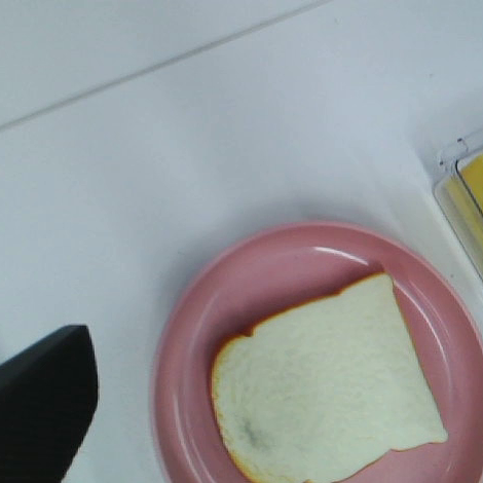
| the bread slice @ (320, 393) breadth | 5.1 inches |
